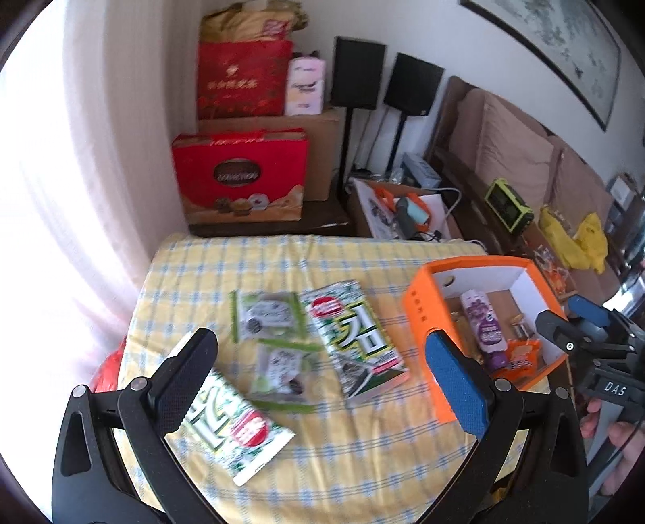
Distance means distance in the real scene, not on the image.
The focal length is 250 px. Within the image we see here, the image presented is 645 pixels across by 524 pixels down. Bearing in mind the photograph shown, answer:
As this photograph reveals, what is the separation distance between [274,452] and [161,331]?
0.621 feet

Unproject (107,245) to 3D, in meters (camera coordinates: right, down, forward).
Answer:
(-0.281, -0.019, 0.238)

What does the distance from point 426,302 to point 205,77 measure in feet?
2.069

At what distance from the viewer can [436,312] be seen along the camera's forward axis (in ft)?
0.775

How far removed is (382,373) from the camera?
0.779 ft

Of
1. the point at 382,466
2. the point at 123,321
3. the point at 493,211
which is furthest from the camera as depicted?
the point at 493,211

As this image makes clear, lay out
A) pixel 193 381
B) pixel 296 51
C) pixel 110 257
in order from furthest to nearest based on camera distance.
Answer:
pixel 296 51
pixel 110 257
pixel 193 381

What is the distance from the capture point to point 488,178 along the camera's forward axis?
2.421ft

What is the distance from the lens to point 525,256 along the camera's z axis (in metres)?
0.468

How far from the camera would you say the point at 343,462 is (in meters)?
0.177

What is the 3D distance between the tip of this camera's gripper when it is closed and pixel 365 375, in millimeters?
142

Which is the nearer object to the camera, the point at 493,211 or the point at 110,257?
the point at 110,257

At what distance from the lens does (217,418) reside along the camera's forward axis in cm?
18.2

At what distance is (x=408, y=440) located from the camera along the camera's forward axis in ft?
0.643

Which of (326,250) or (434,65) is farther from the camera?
(434,65)

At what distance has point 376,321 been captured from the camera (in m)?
0.278

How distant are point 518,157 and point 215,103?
107.1 centimetres

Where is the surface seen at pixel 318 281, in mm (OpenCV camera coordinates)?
(-2, 28, 324)

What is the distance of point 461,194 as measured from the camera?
76.3cm

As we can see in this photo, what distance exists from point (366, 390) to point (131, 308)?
1.313ft

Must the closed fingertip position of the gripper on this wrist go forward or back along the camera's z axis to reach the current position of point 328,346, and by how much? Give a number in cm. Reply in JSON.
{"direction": "forward", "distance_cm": 12.2}

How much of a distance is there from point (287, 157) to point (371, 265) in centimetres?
32.8

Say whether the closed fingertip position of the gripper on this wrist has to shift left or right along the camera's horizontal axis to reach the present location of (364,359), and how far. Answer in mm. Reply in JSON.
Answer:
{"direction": "right", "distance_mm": 47}

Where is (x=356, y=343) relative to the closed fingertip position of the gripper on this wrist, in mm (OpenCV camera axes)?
(40, 57, 130)

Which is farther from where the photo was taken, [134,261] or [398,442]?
[134,261]

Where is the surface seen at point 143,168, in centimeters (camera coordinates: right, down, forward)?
(-27.8, -14.3, 30.0)

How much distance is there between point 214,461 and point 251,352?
0.420 feet
